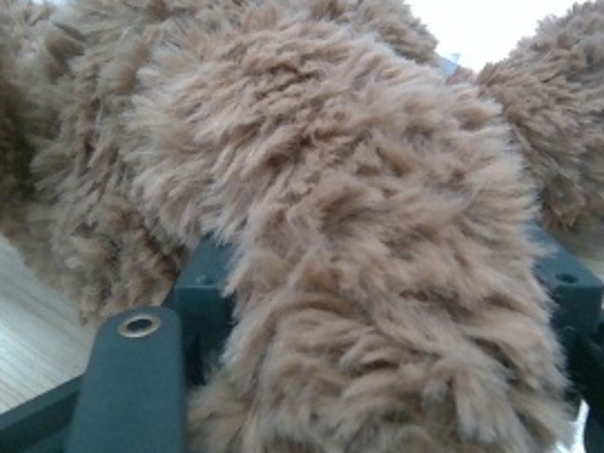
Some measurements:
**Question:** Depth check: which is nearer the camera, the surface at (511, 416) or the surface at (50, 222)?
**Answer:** the surface at (511, 416)

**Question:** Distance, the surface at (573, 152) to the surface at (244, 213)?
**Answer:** about 10.8 cm

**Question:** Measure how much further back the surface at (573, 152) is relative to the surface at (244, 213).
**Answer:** about 5.9 cm

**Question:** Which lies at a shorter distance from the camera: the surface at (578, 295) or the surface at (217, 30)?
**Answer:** the surface at (578, 295)

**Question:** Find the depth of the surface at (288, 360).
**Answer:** about 6.3 cm

